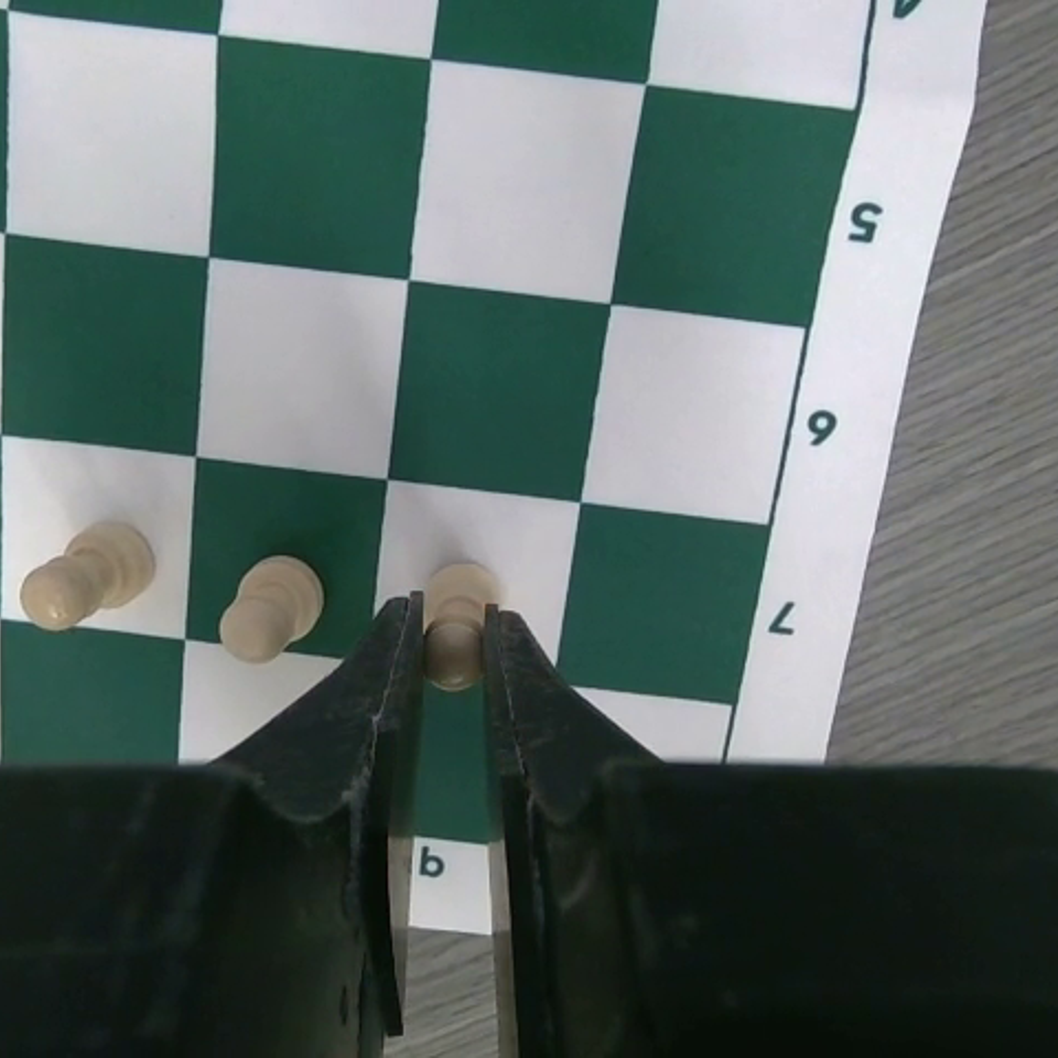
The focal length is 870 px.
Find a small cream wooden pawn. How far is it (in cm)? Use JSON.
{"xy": [104, 567], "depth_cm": 15.4}
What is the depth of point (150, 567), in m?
0.17
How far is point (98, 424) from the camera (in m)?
0.16
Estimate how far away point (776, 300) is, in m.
0.15
